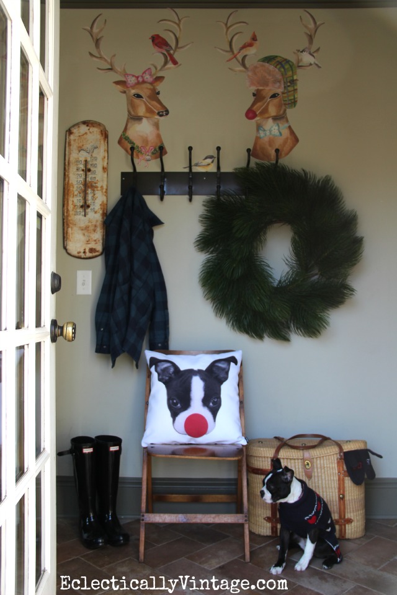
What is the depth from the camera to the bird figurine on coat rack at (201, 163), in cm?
295.5
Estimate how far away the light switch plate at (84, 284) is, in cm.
293.9
